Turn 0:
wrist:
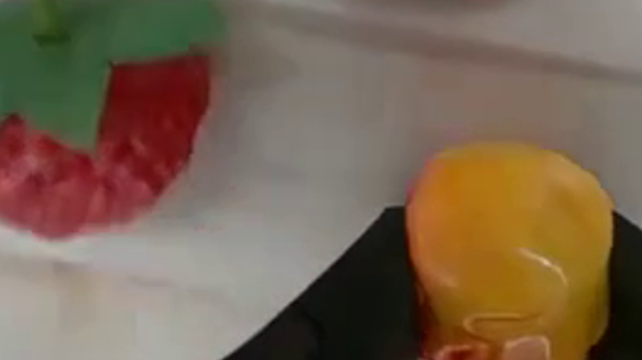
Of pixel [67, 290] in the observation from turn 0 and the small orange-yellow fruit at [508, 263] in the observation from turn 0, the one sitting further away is pixel [67, 290] in the observation from turn 0.
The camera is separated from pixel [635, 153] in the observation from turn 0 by 4.2 inches.
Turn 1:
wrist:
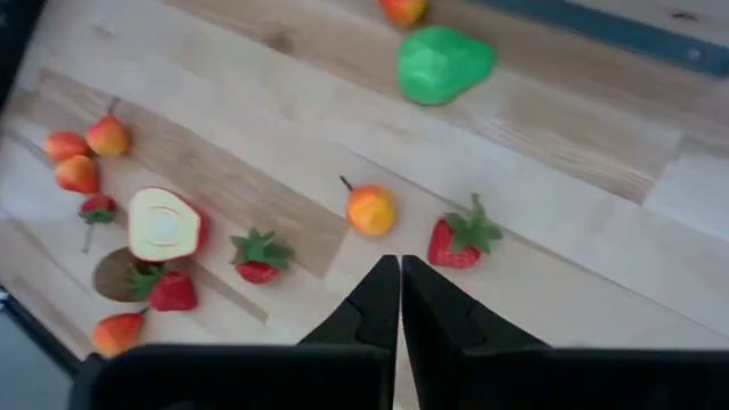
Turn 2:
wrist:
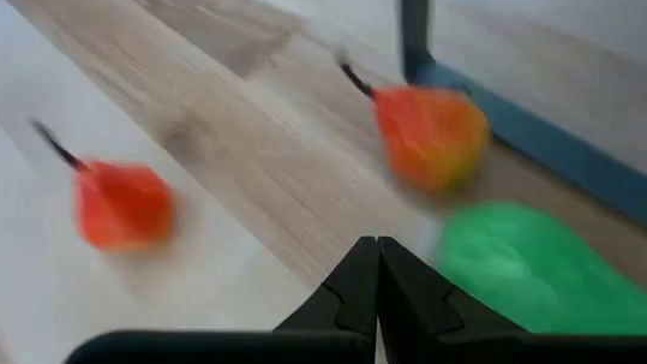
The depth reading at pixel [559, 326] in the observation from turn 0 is 3.4 inches.
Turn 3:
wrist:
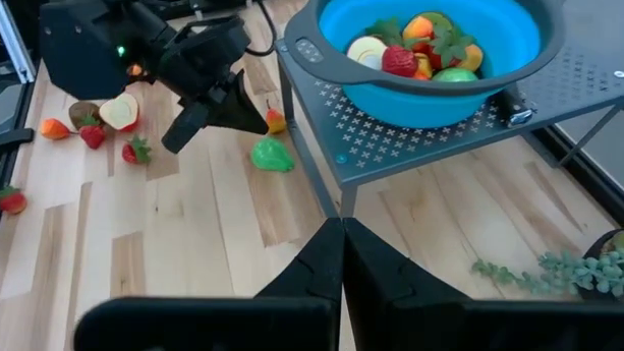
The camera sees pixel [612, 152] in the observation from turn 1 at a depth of 8.2 inches.
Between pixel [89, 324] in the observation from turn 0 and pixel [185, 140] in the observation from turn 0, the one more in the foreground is pixel [185, 140] in the observation from turn 0.
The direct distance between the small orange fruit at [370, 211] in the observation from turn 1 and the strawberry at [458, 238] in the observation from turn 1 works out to 2.2 inches.
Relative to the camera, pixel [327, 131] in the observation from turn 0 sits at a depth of 4.5 inches.
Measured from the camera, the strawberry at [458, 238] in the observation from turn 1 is 7.9 inches away.
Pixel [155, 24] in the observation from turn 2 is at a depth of 7.7 inches.
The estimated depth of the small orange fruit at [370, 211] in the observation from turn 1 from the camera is 8.8 inches.
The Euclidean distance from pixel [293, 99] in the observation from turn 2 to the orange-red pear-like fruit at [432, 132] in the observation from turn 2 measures 2.6 inches.
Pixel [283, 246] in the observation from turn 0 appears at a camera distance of 4.7 inches.
